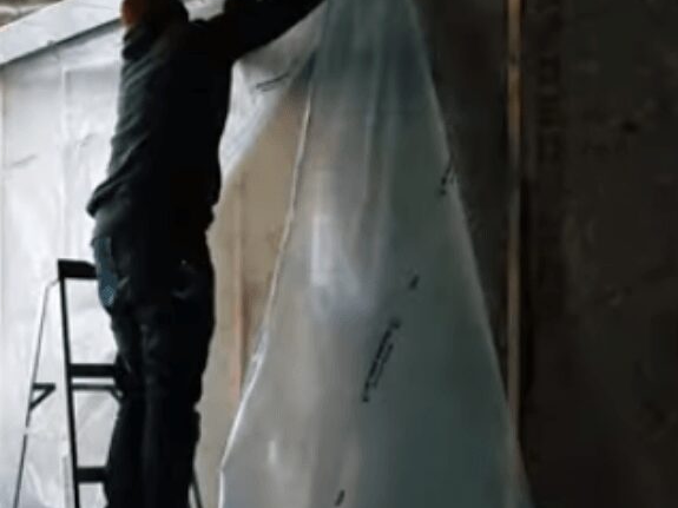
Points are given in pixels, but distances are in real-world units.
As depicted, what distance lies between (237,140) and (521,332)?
44.0 inches

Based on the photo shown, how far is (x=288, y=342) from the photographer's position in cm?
300

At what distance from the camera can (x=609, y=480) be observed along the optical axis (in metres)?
2.51

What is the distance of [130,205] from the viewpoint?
11.2ft

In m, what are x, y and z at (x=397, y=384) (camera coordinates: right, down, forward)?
(0.13, 0.28, 2.84)

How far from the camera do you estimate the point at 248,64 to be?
3471 mm

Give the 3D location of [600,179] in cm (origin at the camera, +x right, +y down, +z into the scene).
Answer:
(51, -15, 256)

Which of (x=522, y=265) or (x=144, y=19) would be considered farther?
(x=144, y=19)

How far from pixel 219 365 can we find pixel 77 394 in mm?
681

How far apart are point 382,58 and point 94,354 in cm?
155

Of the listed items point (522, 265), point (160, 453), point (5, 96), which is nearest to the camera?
point (522, 265)

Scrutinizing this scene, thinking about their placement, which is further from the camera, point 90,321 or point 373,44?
point 90,321

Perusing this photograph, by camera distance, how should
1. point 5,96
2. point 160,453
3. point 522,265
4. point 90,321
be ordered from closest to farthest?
point 522,265 → point 160,453 → point 90,321 → point 5,96

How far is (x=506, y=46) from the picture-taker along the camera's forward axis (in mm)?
2776

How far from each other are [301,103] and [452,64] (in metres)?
0.53

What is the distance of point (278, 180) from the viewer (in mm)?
3410

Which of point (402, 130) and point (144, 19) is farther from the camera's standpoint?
point (144, 19)

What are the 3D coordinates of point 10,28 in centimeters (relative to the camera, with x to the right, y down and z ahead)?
(-101, -69, 404)

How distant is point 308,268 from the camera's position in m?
3.01

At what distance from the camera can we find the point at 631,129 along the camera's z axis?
2.51m

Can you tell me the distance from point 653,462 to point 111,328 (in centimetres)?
179

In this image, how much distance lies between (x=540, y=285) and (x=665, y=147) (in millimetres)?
403

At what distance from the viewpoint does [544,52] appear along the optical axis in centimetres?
269
